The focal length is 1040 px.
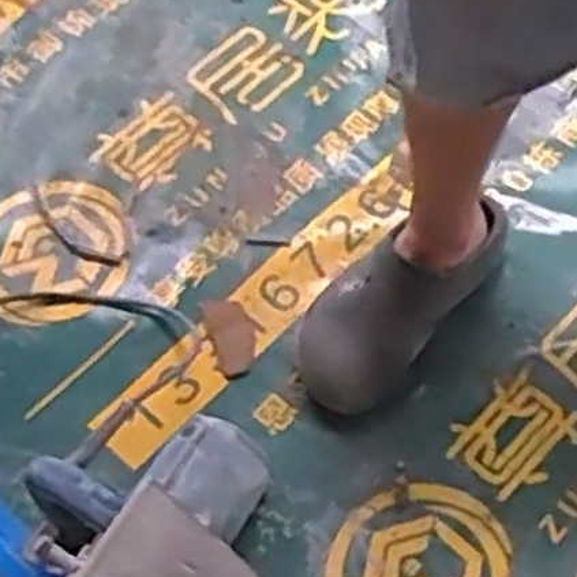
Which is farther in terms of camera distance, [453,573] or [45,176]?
[45,176]

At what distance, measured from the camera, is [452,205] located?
920mm

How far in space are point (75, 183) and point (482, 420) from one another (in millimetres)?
489

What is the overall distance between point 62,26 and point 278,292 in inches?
16.49

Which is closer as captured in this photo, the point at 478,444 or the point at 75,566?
the point at 75,566

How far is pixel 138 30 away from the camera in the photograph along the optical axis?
1221 millimetres

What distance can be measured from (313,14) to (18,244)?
41.8cm

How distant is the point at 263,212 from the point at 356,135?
133mm

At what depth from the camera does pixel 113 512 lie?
82.0 cm

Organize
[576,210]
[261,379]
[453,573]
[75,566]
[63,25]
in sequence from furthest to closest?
[63,25], [576,210], [261,379], [453,573], [75,566]

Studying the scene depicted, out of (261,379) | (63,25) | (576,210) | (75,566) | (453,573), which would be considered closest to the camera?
(75,566)

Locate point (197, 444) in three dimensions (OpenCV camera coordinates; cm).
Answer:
(-7.6, 13.1, 88.0)

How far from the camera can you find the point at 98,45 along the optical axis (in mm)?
1213

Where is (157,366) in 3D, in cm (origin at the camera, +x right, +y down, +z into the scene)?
(-12.2, 7.5, 99.9)

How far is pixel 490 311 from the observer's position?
101.2cm

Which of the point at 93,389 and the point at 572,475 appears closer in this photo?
the point at 572,475

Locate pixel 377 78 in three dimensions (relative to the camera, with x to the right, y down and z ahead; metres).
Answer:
(0.098, -0.225, 1.166)

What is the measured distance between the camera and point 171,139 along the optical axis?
114.6 centimetres

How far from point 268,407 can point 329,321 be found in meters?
0.103

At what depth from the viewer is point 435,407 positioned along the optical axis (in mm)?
963

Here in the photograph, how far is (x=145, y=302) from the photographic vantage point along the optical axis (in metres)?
1.048

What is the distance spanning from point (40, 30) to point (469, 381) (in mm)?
625

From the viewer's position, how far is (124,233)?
3.571 ft
